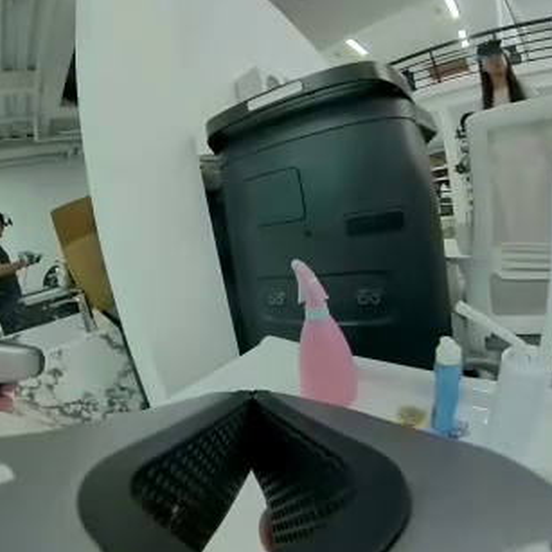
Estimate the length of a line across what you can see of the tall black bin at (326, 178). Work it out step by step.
True size ≈ 52.6 cm
Edge pixels: (224, 229), (438, 211)
Apparent size = √((438 - 224)² + (229 - 211)²) = 215 px
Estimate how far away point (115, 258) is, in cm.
62.6
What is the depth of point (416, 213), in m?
0.505
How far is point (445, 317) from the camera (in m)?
0.548
